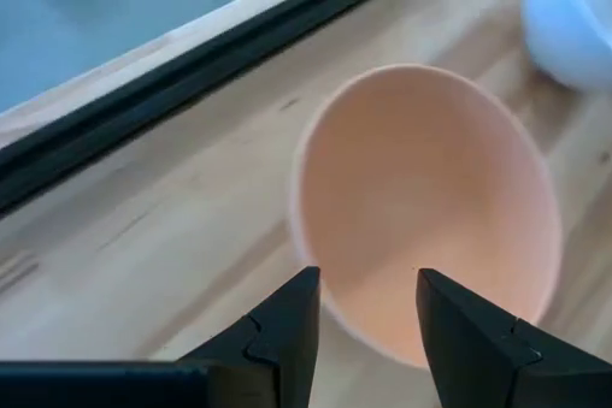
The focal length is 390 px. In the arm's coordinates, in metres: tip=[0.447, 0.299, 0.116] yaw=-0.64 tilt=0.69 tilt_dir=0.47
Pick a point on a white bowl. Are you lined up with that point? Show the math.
White bowl: pixel (598, 54)
Spot straight below the gripper: (281, 305)
Offset right in the image ~ 0.210 m
Offset up in the image ~ 0.177 m
Image right, in the arm's axes = (cos(yaw), sin(yaw)) = (cos(-0.64), sin(-0.64)) = (0.802, -0.597)
Image up, in the arm's axes = (-sin(yaw), cos(yaw)) = (0.597, 0.802)
Move = offset right * image right + offset up * image up = 0.210 * (0.802, -0.597) + 0.177 * (0.597, 0.802) = (0.274, 0.017) m
Target = tip + move = (0.447, 0.299) + (0.274, 0.017) = (0.721, 0.316) m
Distance to move = sqrt(0.274**2 + 0.017**2) = 0.275 m
Lined up (within 0.02 m)? 0.275 >= 0.02, so no
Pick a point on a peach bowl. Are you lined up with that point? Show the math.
Peach bowl: pixel (424, 193)
Spot straight below the gripper: (281, 305)
Offset right in the image ~ 0.087 m
Offset up in the image ~ 0.072 m
Image right, in the arm's axes = (cos(yaw), sin(yaw)) = (cos(-0.64), sin(-0.64)) = (0.802, -0.597)
Image up, in the arm's axes = (-sin(yaw), cos(yaw)) = (0.597, 0.802)
Move = offset right * image right + offset up * image up = 0.087 * (0.802, -0.597) + 0.072 * (0.597, 0.802) = (0.113, 0.006) m
Target = tip + move = (0.447, 0.299) + (0.113, 0.006) = (0.560, 0.305) m
Distance to move = sqrt(0.113**2 + 0.006**2) = 0.113 m
Lined up (within 0.02 m)? 0.113 >= 0.02, so no
